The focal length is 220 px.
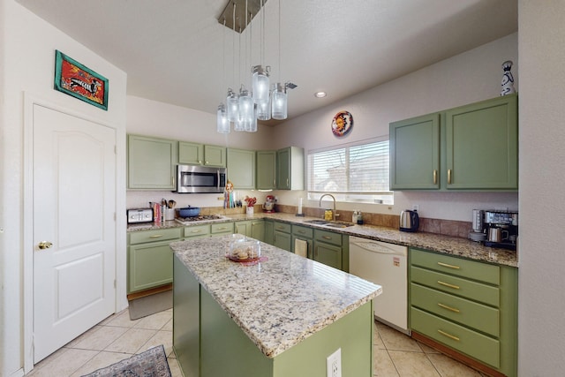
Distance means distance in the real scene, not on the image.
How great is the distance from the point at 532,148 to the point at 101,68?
3833mm

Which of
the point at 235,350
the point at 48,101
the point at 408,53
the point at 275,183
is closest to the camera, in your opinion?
the point at 235,350

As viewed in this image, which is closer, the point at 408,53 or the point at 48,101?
the point at 48,101

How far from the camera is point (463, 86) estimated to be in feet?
7.49

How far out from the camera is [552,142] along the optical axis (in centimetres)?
134

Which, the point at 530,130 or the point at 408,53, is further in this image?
the point at 408,53

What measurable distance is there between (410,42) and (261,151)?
284 cm

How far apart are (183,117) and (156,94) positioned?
22.4 inches

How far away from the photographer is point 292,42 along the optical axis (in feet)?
6.96

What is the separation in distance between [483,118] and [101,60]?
3743 millimetres

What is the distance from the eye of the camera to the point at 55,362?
1.86 m

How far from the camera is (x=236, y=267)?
1.37 meters

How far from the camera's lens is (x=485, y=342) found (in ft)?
5.47

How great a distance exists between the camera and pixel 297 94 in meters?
3.29

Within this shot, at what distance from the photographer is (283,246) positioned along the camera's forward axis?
11.9 feet

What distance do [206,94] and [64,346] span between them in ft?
10.6

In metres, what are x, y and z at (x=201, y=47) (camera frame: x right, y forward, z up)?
(-0.80, 2.21, 1.40)

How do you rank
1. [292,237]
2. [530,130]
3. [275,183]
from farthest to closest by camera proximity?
[275,183]
[292,237]
[530,130]

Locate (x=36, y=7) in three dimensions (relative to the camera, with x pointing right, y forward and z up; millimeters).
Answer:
(-1924, 1744, 1416)

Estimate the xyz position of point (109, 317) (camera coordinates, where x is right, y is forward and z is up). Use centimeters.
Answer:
(-194, 249, -144)

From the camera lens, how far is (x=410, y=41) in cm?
210

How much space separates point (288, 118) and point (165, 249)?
3.13 metres

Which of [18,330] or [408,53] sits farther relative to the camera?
[408,53]
